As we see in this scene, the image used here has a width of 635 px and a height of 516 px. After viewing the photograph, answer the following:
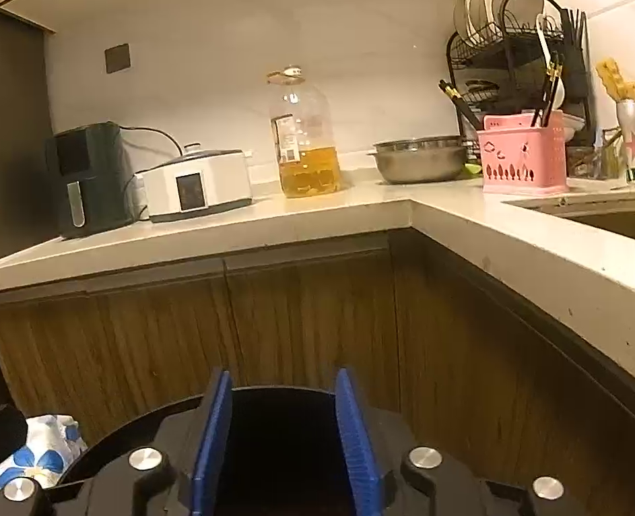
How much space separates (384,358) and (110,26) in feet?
4.260

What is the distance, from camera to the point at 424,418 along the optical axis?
760 millimetres

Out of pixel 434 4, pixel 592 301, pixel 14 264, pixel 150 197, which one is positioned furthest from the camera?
pixel 434 4

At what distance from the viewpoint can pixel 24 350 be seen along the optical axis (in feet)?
2.435

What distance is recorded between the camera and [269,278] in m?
0.732

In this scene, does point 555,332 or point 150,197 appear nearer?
point 555,332

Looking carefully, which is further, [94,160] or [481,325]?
[94,160]

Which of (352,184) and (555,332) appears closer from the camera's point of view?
(555,332)

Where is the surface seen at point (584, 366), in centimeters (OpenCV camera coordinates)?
(20.8, 7.9, 26.6)

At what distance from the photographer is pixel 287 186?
41.10 inches

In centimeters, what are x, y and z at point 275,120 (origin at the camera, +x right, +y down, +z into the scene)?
(-10.2, -34.6, 100.6)

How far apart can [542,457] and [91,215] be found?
1.071 metres

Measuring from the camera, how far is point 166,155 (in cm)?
119.0

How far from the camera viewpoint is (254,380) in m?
0.770

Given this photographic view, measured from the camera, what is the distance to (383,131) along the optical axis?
1.225 metres

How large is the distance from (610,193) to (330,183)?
657 millimetres

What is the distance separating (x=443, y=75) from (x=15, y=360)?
143.0 centimetres

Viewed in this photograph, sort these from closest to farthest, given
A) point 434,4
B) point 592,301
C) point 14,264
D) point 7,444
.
1. point 7,444
2. point 592,301
3. point 14,264
4. point 434,4

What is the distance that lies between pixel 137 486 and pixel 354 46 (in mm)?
1311

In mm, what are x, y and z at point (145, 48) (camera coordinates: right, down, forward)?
(-531, -679, 1130)

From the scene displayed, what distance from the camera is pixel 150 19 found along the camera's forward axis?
1109 mm

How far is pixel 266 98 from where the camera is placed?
118.5cm

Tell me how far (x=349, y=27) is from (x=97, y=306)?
1061 mm
